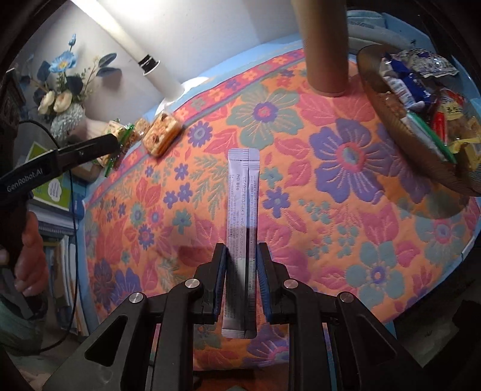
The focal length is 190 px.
Input: How wide is the long pale sachet seen at [243, 210], so I know how far to open the claw?
Output: 2.0 centimeters
